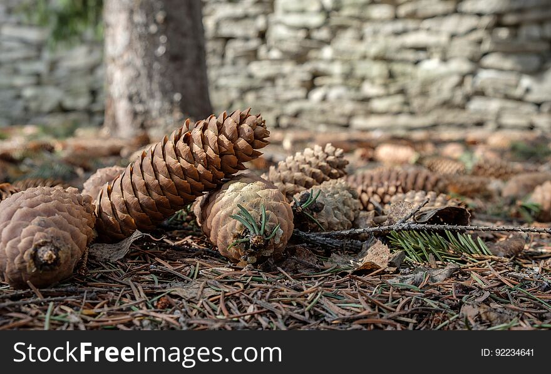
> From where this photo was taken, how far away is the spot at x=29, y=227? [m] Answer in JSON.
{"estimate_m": 0.341}
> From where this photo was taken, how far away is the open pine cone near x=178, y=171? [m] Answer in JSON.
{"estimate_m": 0.385}
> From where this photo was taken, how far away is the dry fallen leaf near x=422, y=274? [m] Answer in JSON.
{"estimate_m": 0.381}
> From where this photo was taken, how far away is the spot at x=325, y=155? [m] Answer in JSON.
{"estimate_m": 0.466}
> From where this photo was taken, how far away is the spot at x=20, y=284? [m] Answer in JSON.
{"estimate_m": 0.345}
